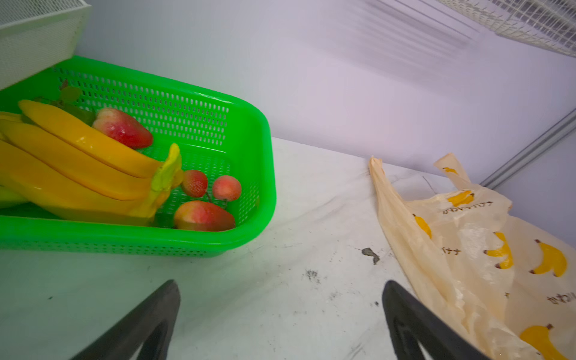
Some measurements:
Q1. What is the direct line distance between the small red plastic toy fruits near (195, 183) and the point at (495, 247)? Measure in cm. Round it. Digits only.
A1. 48

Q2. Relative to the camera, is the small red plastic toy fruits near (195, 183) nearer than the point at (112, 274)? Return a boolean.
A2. false

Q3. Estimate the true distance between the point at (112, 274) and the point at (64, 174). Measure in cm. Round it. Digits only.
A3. 11

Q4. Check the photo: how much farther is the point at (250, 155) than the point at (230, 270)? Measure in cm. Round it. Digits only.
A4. 7

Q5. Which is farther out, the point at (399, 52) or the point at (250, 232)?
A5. point at (399, 52)

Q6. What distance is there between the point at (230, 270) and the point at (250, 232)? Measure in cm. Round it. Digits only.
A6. 9

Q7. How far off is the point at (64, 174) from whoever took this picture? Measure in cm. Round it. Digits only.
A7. 22

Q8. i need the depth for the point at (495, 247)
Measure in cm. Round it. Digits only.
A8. 33

